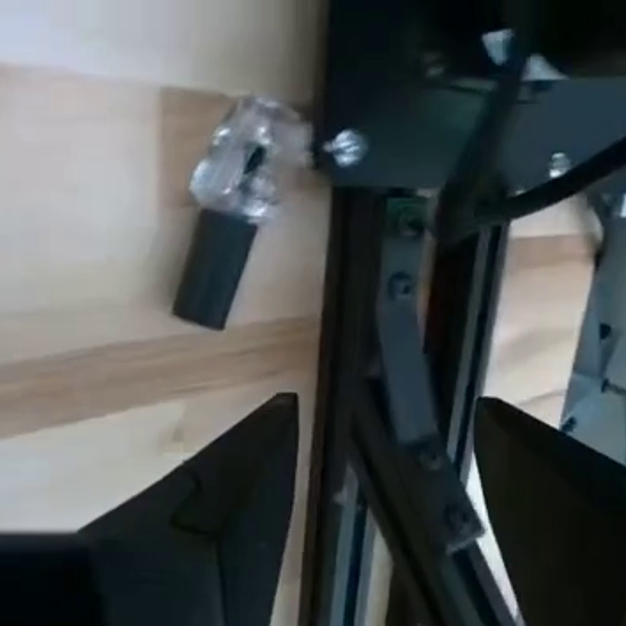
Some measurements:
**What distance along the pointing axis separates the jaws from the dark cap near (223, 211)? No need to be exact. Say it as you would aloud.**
Six centimetres.

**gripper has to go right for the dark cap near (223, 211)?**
No.

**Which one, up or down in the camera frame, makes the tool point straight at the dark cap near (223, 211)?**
Up.

